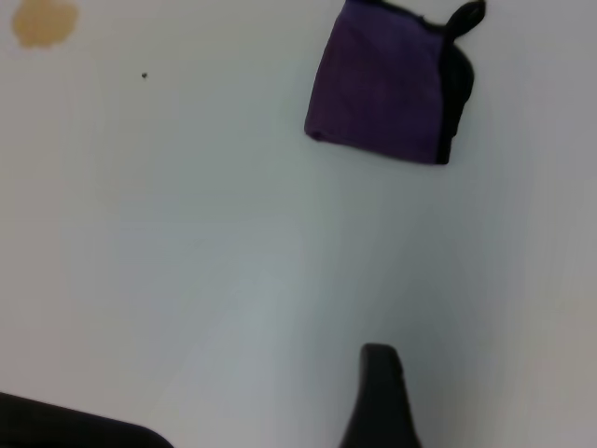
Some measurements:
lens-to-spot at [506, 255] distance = 17 inches.
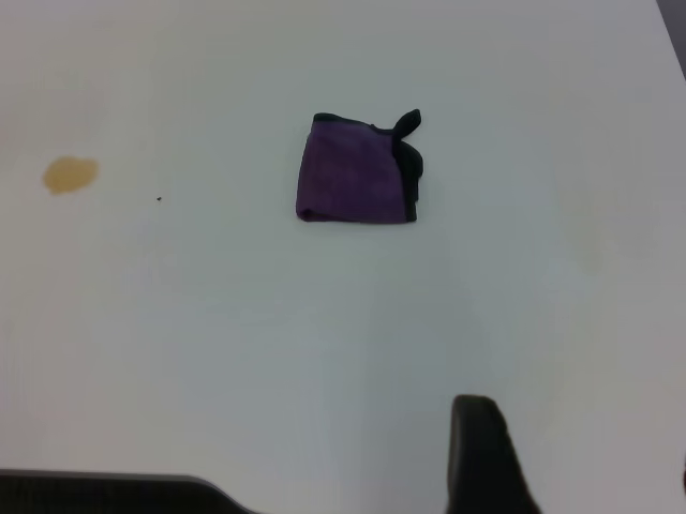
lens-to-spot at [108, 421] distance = 19 inches.
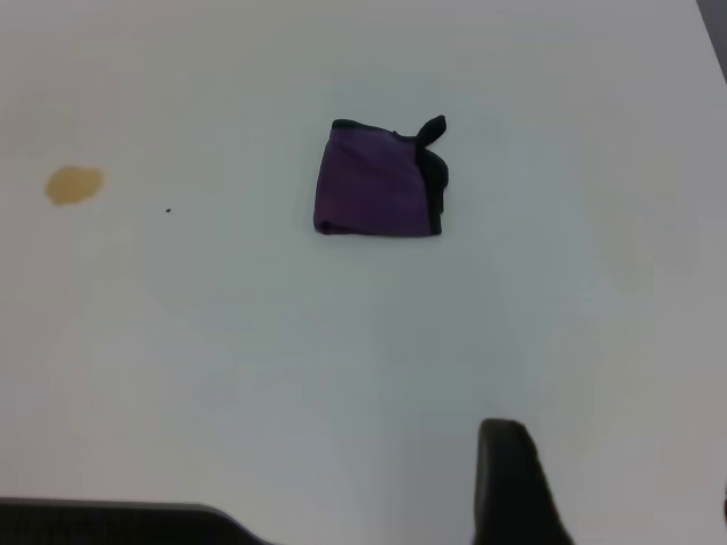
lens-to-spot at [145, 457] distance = 19 inches.
